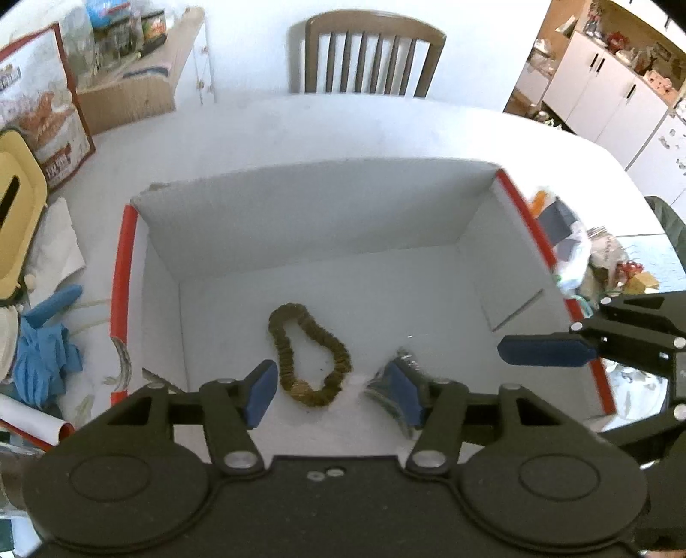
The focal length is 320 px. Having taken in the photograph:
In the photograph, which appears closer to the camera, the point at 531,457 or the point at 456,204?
the point at 531,457

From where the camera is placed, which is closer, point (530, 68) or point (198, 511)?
point (198, 511)

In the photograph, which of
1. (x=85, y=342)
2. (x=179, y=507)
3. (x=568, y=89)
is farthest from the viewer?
(x=568, y=89)

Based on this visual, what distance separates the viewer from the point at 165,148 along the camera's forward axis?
0.999 feet

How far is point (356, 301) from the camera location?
0.868 feet

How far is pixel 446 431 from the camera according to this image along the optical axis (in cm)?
7.0

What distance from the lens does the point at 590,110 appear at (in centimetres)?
129.0

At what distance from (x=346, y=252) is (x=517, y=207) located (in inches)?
5.87

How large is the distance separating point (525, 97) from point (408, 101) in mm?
1872

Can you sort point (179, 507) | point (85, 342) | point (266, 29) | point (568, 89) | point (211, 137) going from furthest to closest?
point (568, 89) > point (266, 29) > point (211, 137) > point (85, 342) > point (179, 507)

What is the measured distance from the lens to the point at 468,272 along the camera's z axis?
0.302m

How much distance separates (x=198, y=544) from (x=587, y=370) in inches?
9.66

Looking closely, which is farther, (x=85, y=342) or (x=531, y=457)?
(x=85, y=342)

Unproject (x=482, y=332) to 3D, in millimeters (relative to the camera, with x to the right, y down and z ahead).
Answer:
(128, 36, 277)

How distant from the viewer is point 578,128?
1.430 m

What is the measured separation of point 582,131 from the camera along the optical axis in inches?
55.43

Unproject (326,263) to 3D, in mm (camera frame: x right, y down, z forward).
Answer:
(-15, -25, 278)

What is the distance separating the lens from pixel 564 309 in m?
0.191

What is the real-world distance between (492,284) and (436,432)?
23.3 cm

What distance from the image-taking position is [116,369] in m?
0.218

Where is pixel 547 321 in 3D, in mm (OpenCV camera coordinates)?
(155, 22, 209)

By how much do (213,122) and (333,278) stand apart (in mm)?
244

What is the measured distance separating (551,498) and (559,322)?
196 millimetres
